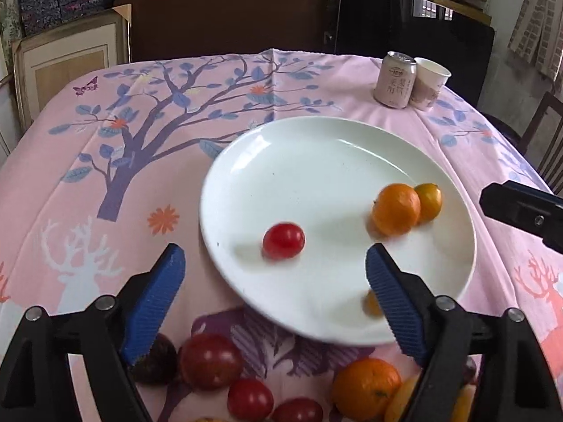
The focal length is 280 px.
<question>If the orange seen at (366, 388) were pushed sideways toward the image's nearest edge, would it go left or right?</question>
<answer>Right</answer>
<question>If the paper cup were mistakenly moved to exactly where the red tomato seen at (283, 240) is, would it shift to the right or left?</question>
<answer>Left</answer>
<question>If a scanner moves across this frame right to left, which of the red tomato seen at (283, 240) or the paper cup gets scanned earlier?</question>
<answer>The paper cup</answer>
<question>If the robot turns its camera a little to the right, does the orange seen at (366, 388) move toward the middle of the view?</question>
<answer>Yes</answer>
